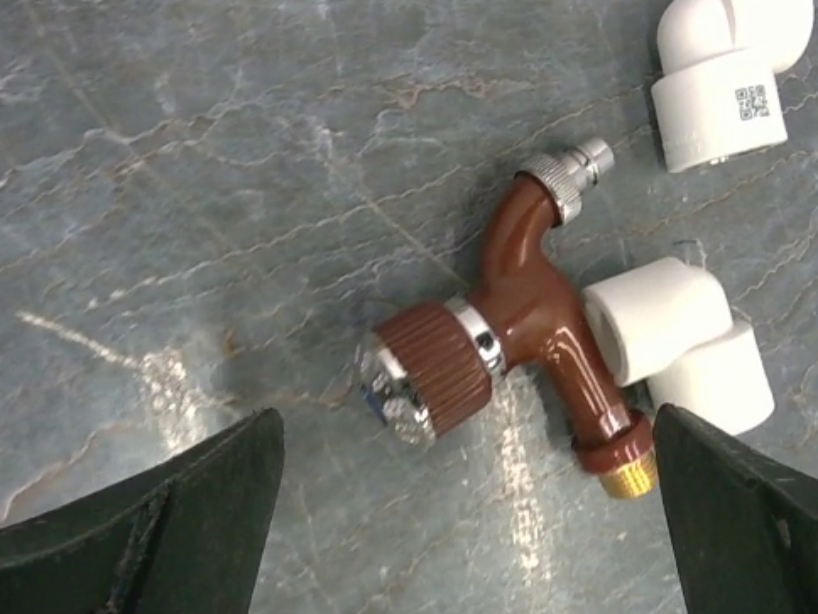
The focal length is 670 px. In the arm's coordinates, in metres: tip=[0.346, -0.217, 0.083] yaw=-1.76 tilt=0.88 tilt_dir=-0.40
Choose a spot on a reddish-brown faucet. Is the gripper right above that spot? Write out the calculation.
Reddish-brown faucet: pixel (435, 359)
Where the gripper would land: (440, 410)
Offset right in the image: about -0.001 m
Offset up in the image: about 0.013 m
Image right, in the arm's axes = (cos(yaw), sin(yaw)) = (cos(-1.76), sin(-1.76)) = (-0.188, -0.982)
Image up, in the arm's axes = (-sin(yaw), cos(yaw)) = (0.982, -0.188)
Move = offset right * image right + offset up * image up = -0.001 * (-0.188, -0.982) + 0.013 * (0.982, -0.188) = (0.013, -0.001) m
Goal = tip + move = (0.346, -0.217) + (0.013, -0.001) = (0.359, -0.218) m
Length of the move = sqrt(0.013^2 + (-0.001)^2) = 0.013 m
Lined up (within 0.02 m)? 0.013 < 0.02, so yes
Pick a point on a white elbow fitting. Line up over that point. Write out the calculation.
White elbow fitting: pixel (734, 29)
Where the gripper would land: (440, 410)
Offset right in the image: about 0.089 m
Offset up in the image: about 0.111 m
Image right, in the arm's axes = (cos(yaw), sin(yaw)) = (cos(-1.76), sin(-1.76)) = (-0.188, -0.982)
Image up, in the arm's axes = (-sin(yaw), cos(yaw)) = (0.982, -0.188)
Move = offset right * image right + offset up * image up = 0.089 * (-0.188, -0.982) + 0.111 * (0.982, -0.188) = (0.092, -0.108) m
Goal = tip + move = (0.346, -0.217) + (0.092, -0.108) = (0.438, -0.325) m
Length of the move = sqrt(0.092^2 + (-0.108)^2) = 0.142 m
Lined up to begin with (within 0.02 m)? 0.142 >= 0.02, so no
